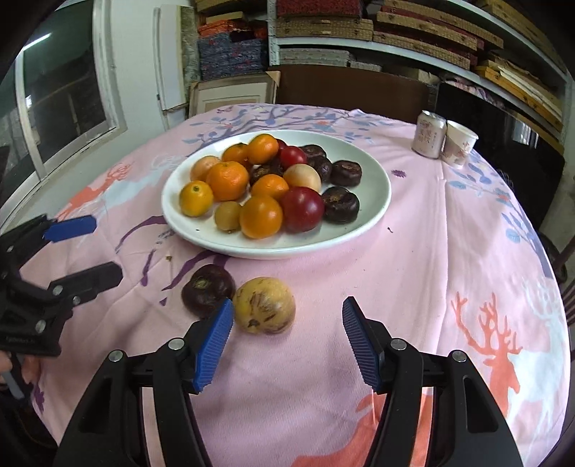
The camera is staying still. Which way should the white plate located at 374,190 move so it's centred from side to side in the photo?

Left

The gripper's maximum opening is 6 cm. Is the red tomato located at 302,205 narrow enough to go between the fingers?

Yes

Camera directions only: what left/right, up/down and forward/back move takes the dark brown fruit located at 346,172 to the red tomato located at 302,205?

5.5 cm left, 5.1 cm down and 6.2 cm back

